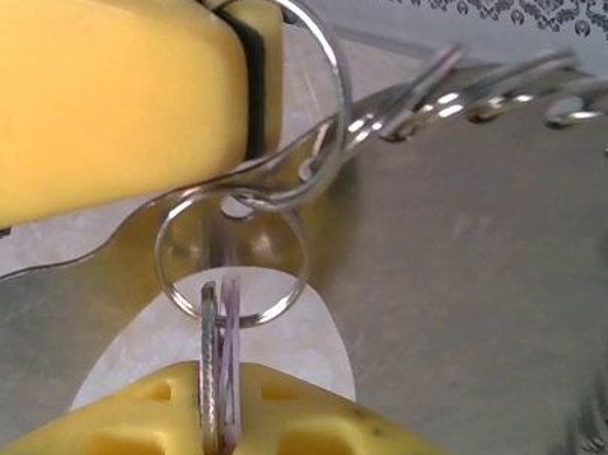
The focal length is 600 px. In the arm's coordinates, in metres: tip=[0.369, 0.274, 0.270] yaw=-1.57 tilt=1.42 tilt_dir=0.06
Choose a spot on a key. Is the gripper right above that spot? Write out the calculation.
Key: at (227, 355)
Going straight down, the gripper lands at: (220, 397)
Gap right in the image ~ 0.008 m
Gap up in the image ~ -0.008 m, ignoring height (the point only appears above the landing spot because of the viewpoint)
Image right, in the arm's axes = (cos(yaw), sin(yaw)) = (cos(-1.57), sin(-1.57)) = (0.001, -1.000)
Image up, in the arm's axes = (-sin(yaw), cos(yaw)) = (1.000, 0.001)
Move = gap right * image right + gap up * image up = 0.008 * (0.001, -1.000) + (-0.008) * (1.000, 0.001) = (-0.008, -0.008) m
Target = tip + move = (0.369, 0.274) + (-0.008, -0.008) = (0.361, 0.266) m
Length of the move = sqrt((-0.008)**2 + (-0.008)**2) = 0.011 m
Lined up (within 0.02 m)? 0.011 < 0.02, so yes
